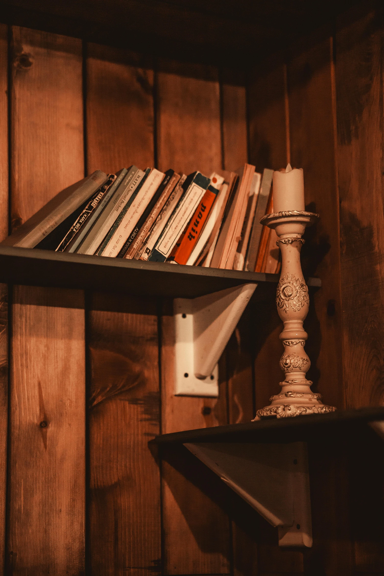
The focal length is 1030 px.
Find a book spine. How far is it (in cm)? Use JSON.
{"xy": [63, 210], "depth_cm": 169.1}
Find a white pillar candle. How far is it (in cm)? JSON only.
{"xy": [288, 189], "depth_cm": 173.6}
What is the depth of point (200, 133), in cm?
205.8
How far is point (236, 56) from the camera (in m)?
2.07
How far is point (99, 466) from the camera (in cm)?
182.6
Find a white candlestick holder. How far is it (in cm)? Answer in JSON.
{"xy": [293, 321], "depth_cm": 171.5}
